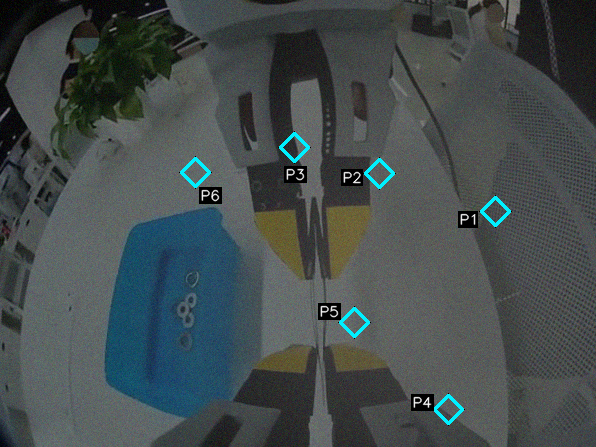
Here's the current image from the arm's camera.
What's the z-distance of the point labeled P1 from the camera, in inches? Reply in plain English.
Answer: Looks like 7.6 in.
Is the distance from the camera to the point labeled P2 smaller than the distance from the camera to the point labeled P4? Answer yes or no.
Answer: No
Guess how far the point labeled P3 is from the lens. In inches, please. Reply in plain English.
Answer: Looks like 4.3 in.
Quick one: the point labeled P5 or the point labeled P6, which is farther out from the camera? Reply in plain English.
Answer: It's the point labeled P6.
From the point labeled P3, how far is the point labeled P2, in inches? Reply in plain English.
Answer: Just about 6.3 in.
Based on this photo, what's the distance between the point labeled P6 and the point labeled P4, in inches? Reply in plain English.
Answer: They're about 15.8 in apart.
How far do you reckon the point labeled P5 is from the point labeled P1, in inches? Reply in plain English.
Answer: About 7.8 in, straight-line.
